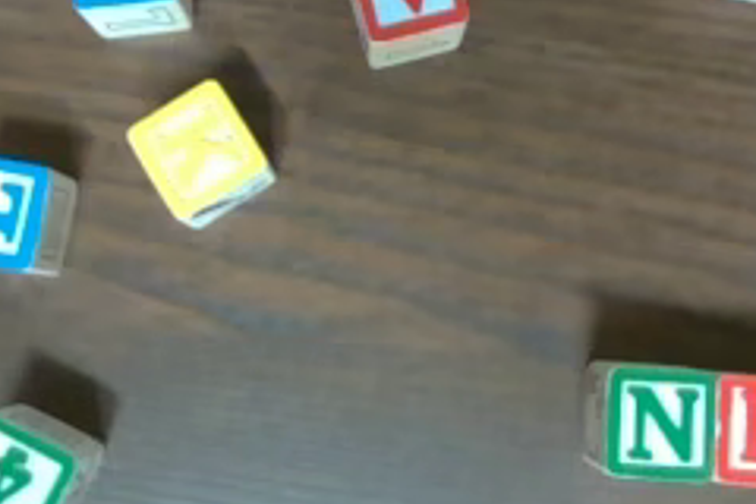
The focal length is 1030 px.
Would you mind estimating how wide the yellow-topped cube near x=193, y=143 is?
I'd say 31mm.
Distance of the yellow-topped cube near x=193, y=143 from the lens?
Approximately 287mm.
